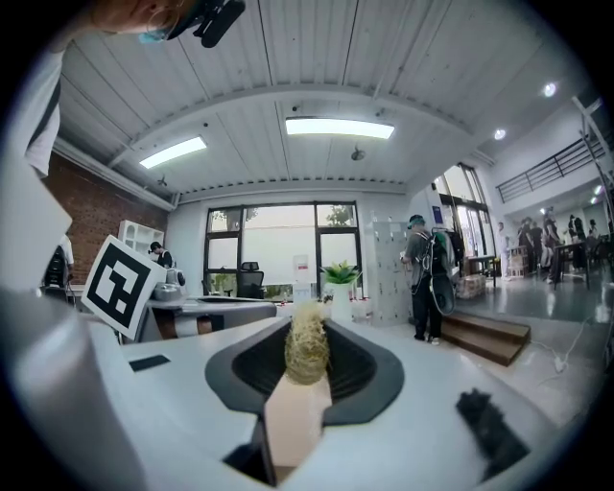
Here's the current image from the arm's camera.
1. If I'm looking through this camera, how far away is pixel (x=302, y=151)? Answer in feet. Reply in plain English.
Its depth is about 7ft.
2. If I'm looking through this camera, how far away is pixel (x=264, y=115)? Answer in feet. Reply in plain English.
Its depth is about 5ft.
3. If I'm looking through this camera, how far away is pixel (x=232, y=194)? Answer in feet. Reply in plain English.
Its depth is about 9ft.
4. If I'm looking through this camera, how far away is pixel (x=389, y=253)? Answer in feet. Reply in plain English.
Its depth is about 8ft.
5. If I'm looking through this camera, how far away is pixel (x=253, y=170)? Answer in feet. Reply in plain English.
Its depth is about 8ft.
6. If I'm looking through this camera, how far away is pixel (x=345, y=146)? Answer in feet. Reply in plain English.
Its depth is about 6ft.
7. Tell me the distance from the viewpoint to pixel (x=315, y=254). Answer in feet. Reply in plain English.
Depth: 10ft.
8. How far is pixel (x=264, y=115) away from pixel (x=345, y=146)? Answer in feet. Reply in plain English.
It's about 4ft.
